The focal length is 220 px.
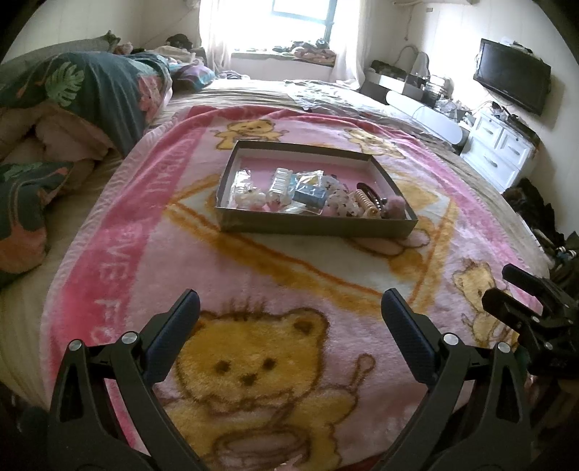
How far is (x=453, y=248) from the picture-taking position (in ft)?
1.083

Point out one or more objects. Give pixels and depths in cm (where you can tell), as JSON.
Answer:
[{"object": "pink bear blanket", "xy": [253, 275], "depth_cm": 24.8}, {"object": "blue packet", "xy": [309, 195], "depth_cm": 29.4}, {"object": "pink pom", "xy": [394, 206], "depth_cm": 31.7}, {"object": "shallow grey box", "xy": [315, 226], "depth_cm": 29.5}, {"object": "white dresser", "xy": [503, 152]}]

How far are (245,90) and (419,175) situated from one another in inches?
40.45

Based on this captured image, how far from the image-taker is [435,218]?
1.277ft

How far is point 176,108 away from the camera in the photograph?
0.737 metres

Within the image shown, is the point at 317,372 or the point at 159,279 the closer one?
the point at 317,372

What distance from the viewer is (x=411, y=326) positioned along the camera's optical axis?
7.7 centimetres

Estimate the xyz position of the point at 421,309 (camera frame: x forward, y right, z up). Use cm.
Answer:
(23.0, 16.5, -9.7)

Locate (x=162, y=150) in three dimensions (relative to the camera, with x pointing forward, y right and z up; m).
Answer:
(0.448, -0.302, 0.194)

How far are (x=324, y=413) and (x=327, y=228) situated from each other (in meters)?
0.226

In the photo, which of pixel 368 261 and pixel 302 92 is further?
pixel 302 92

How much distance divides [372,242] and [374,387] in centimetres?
20.6

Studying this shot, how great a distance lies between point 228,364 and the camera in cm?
16.8

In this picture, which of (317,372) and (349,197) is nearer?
(317,372)

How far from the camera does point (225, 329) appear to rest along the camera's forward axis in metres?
0.195

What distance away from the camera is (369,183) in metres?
0.438

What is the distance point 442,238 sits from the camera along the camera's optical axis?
13.63 inches

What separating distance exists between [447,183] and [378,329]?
0.538 m
